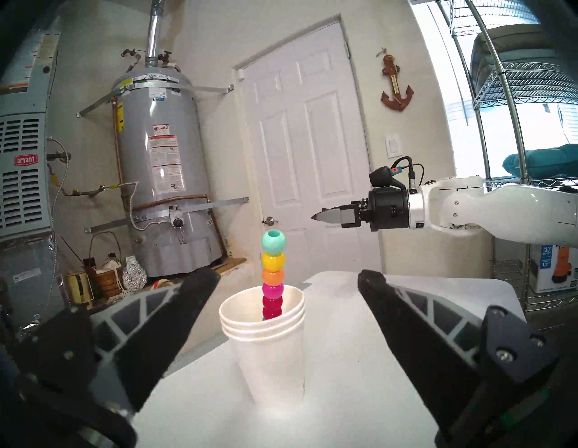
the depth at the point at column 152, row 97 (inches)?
50.7 inches
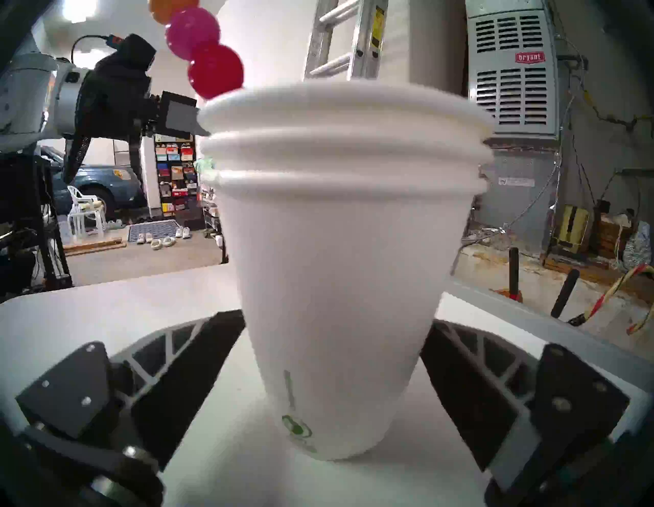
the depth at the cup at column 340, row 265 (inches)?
1.8 inches
